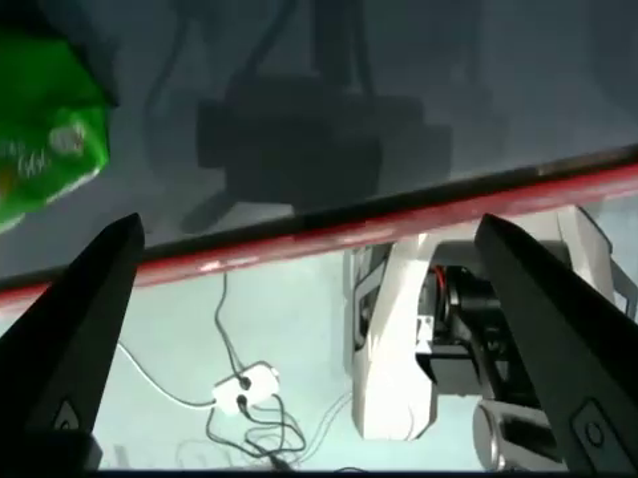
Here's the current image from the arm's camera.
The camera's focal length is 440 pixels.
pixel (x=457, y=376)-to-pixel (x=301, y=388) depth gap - 18.2 centimeters
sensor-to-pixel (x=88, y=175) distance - 19.0 centimeters
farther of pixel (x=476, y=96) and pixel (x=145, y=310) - pixel (x=145, y=310)
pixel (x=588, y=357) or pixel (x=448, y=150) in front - pixel (x=588, y=357)
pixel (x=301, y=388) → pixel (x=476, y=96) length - 119.9 centimeters
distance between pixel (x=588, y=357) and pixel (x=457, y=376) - 108.9 centimeters
